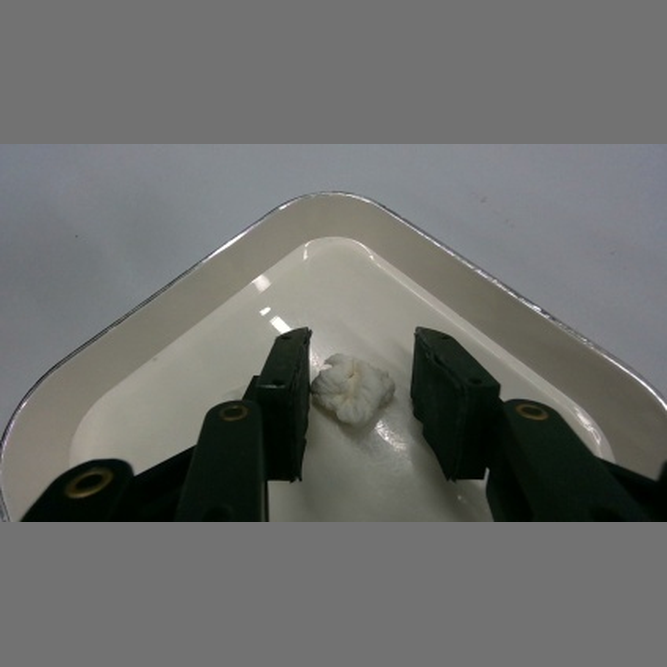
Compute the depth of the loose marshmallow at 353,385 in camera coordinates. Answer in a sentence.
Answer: Relative to the camera, the loose marshmallow at 353,385 sits at a depth of 10.0 cm.
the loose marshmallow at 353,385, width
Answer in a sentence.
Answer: Edge to edge, the loose marshmallow at 353,385 spans 1.7 cm.
